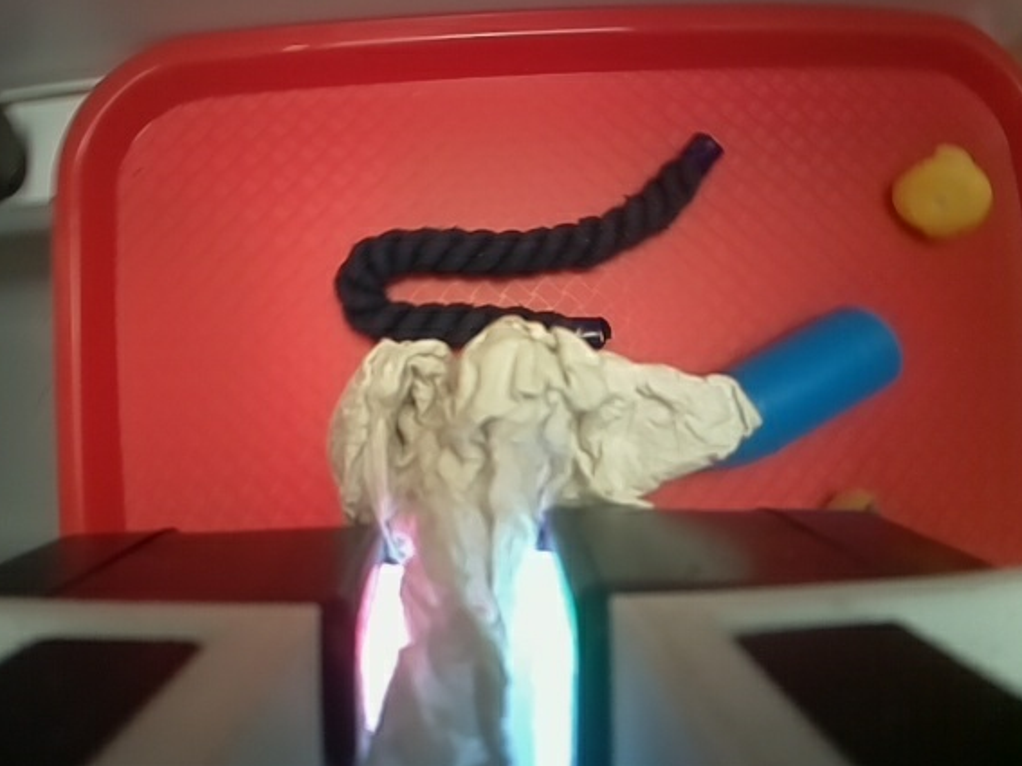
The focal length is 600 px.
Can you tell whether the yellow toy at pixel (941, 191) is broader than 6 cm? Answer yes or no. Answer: no
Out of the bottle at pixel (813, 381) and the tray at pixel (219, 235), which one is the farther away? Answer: The tray is the more distant one.
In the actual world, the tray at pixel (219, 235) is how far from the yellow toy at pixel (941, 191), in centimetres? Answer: Roughly 29.4 cm.
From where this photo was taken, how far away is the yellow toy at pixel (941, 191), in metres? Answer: 0.222 m from the camera.
